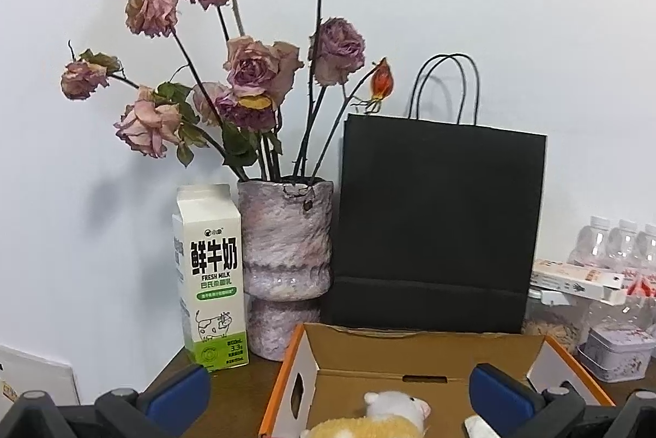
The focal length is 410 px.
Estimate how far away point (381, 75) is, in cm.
34.4
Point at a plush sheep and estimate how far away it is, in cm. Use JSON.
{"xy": [375, 425], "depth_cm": 32.7}
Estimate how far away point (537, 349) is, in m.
0.489
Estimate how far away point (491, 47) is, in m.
0.515
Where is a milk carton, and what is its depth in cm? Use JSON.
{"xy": [209, 280], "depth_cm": 46.7}
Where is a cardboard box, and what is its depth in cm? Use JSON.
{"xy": [430, 384], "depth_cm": 49.6}
